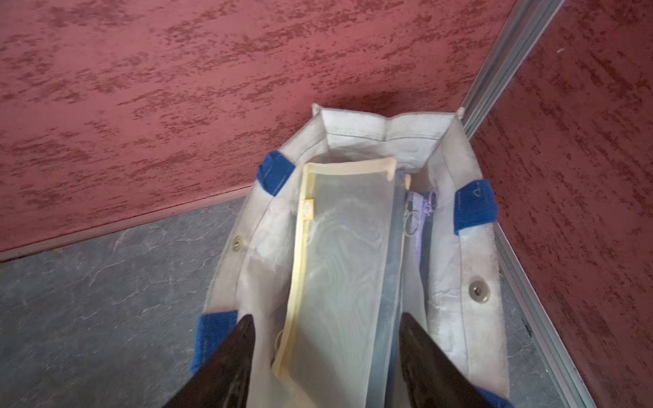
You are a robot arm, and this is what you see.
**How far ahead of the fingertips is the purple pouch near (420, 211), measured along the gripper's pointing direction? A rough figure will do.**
13 cm.

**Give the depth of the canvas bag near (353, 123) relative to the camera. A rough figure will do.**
24 cm.

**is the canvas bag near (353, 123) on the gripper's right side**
Yes.

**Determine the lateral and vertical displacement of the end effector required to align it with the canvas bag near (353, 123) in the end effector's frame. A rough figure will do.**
Right: 3 cm and up: 5 cm.

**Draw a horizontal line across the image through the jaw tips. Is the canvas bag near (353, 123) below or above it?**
Above.

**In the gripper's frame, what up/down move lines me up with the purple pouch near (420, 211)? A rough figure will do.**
Down: 2 cm.

